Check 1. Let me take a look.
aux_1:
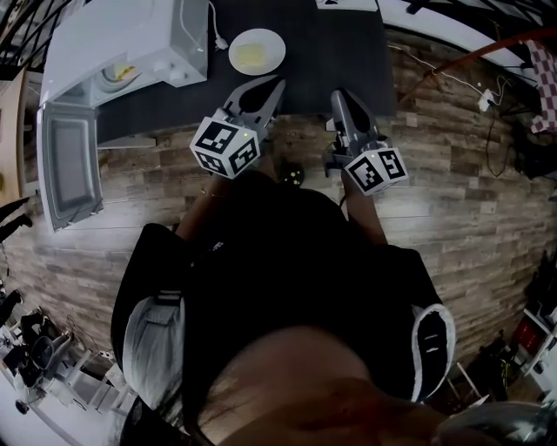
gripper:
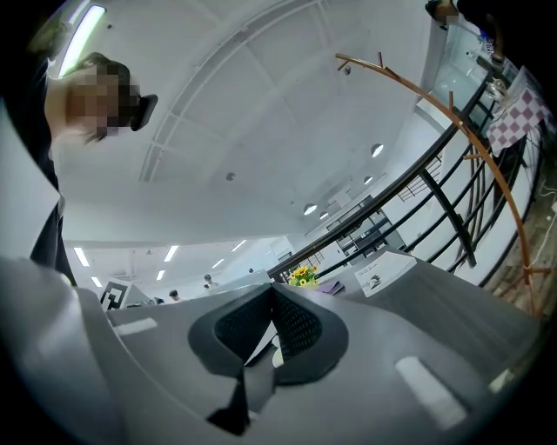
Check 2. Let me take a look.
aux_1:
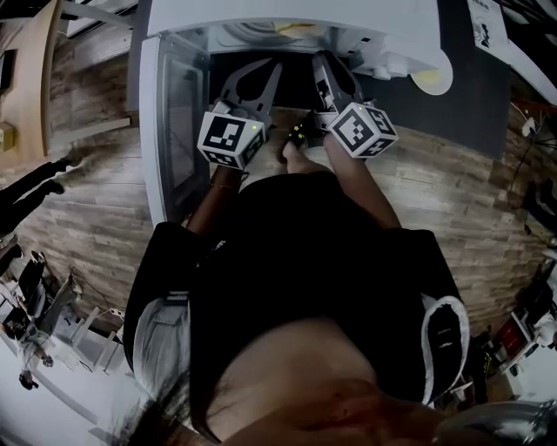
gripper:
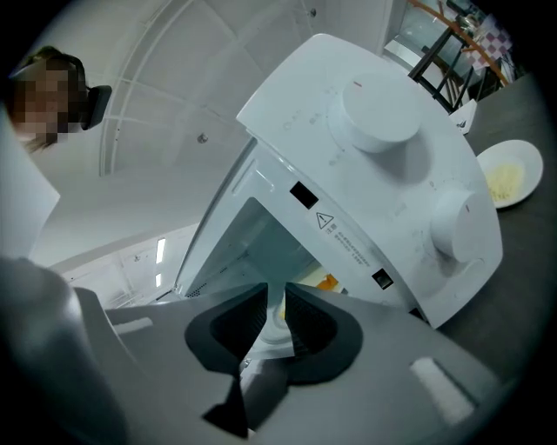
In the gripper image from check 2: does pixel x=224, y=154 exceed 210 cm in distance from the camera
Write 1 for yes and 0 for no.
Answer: 1
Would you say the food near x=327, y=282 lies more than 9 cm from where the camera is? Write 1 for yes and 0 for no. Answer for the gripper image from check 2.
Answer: 1
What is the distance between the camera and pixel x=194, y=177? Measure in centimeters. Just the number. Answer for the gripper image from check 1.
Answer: 265
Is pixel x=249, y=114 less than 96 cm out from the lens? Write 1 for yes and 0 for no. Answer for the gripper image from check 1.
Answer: 0
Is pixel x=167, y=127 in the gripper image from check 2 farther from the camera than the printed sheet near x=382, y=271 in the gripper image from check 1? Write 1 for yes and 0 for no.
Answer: 1
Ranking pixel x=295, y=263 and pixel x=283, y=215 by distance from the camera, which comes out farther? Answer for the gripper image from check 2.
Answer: pixel x=295, y=263
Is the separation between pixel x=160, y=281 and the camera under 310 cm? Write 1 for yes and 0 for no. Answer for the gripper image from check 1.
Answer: 0
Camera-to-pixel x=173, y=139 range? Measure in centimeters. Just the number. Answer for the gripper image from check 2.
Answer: 186
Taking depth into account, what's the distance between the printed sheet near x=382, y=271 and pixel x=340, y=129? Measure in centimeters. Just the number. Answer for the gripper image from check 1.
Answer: 444
